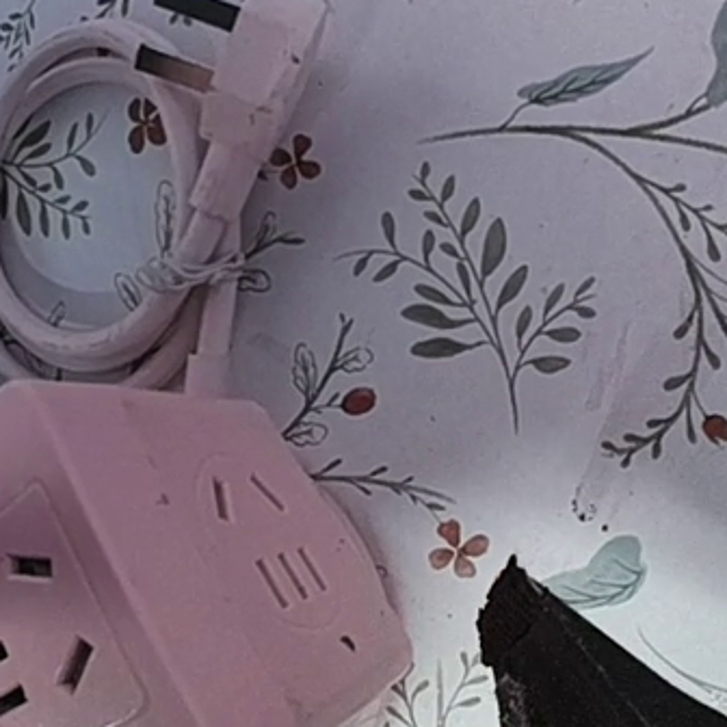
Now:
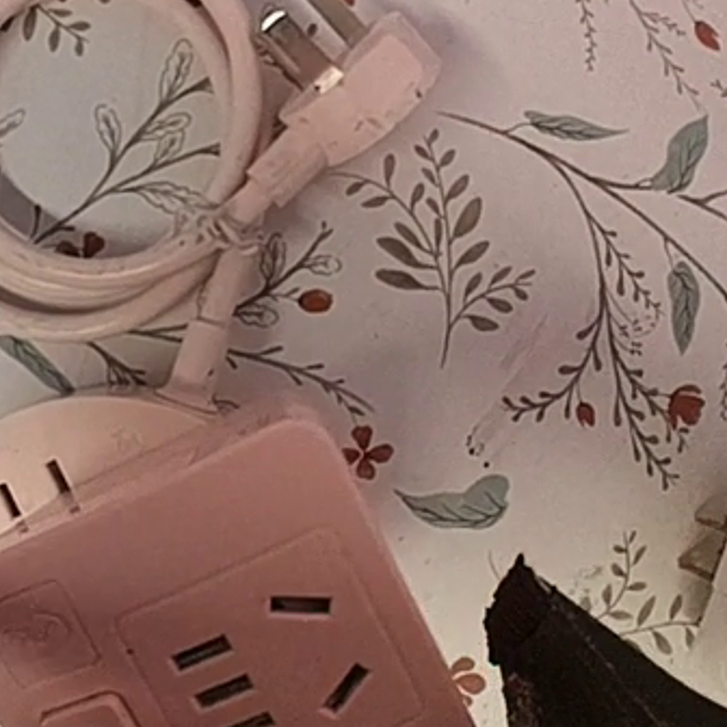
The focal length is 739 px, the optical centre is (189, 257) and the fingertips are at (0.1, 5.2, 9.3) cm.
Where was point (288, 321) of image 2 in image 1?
[338, 430]
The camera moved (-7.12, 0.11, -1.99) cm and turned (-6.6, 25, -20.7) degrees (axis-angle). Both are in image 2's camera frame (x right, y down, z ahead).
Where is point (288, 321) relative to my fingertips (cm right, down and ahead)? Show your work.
Same point in image 1: (338, 430)
Lens distortion: small
With the camera's turn undone = (338, 430) rotated by (6.6, -25, 20.7) degrees = (-39, 328)
Shift in x = -39 − 288 = -327 px
Pixels from centre = -39 − 189 = -228 px
Depth = (focal length × move right − pixels from centre × move ahead) ÷ shift = (739 × (-7.12) − (-228) × (-1.99)) ÷ (-327) = (-5261.68 − 453.72) ÷ (-327) = -5715.4 ÷ (-327) = 17.5 cm
Right of the camera = (x − centre x) × depth ÷ focal length = (288 − 189) × 17.5 ÷ 739 = 2.3 cm
Down from the camera = (y − centre y) × depth ÷ focal length = (321 − 257) × 17.5 ÷ 739 = 1.5 cm
Offset = (right, down, depth) − fingertips = (2.3, 1.5, 17.5) − (0.1, 5.2, 9.3) = (2.2, -3.7, 8.2) cm
If I closed now, would that point be between the fingertips? no
